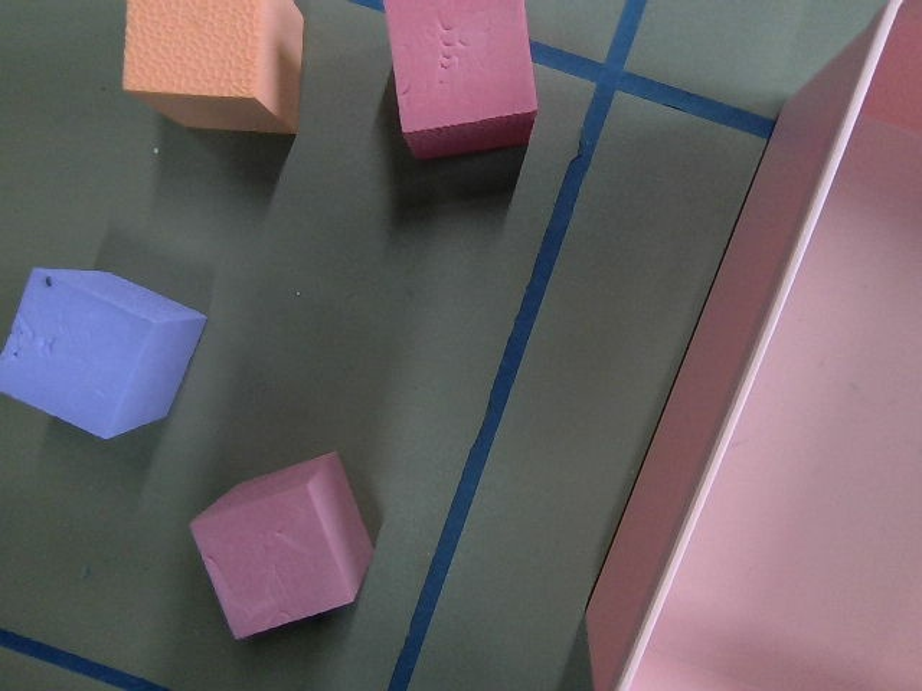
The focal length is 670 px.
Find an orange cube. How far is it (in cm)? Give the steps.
Location: (216, 64)
Endpoints: (124, 57), (299, 67)
Size in the image = sqrt((299 - 124)^2 + (67 - 57)^2) = 175 px
True size ≈ 8.1 cm
Distance = focal length * true size / size in the image = 670 * 8.1 / 175 = 31.0 cm
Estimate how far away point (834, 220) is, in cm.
33.9
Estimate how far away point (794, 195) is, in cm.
26.3
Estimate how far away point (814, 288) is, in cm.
34.2
